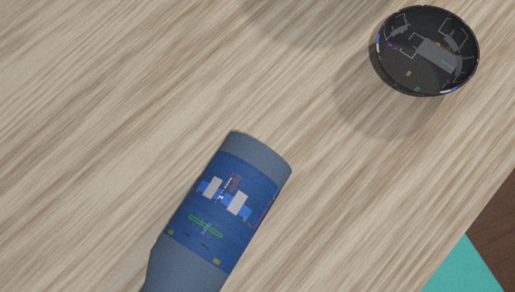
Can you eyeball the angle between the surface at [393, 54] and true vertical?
~90 deg
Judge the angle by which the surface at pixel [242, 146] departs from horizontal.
~18 deg
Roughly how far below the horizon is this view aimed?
~71 deg
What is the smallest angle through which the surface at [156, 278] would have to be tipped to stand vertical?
~56 deg
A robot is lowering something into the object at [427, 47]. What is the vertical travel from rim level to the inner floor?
~2 cm
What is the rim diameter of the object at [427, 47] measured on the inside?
~7 cm
